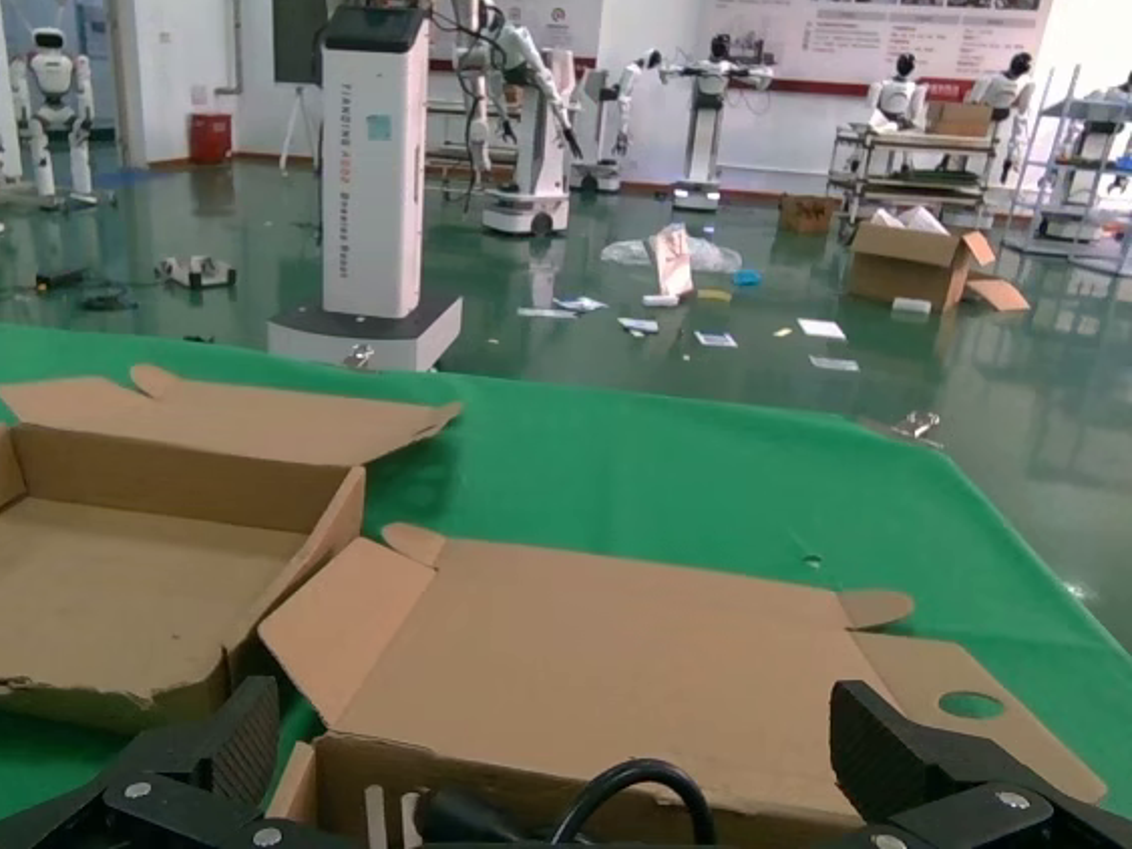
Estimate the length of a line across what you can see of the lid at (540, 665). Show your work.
Real size ≈ 32.6 cm
Edges: (260, 627), (1055, 735)
Apparent size = sqrt((1055 - 260)^2 + (735 - 627)^2) = 802 px
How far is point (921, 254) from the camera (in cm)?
437.3
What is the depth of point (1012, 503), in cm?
232.2
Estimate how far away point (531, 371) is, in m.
3.089
